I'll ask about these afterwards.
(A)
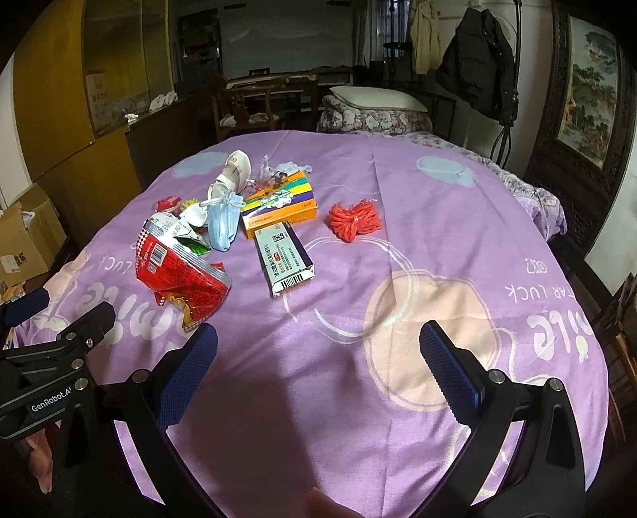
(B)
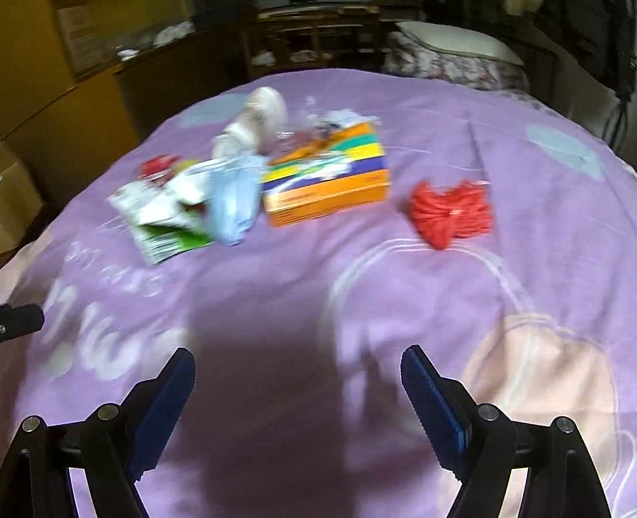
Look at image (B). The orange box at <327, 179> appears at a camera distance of 232 mm.
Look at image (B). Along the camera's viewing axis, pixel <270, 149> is 272 mm out.
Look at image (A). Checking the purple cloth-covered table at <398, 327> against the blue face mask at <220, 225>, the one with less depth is the purple cloth-covered table.
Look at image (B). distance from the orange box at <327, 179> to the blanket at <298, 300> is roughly 101 mm
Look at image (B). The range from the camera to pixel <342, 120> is 316 mm.
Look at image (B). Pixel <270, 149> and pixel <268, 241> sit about 101 mm from each other.
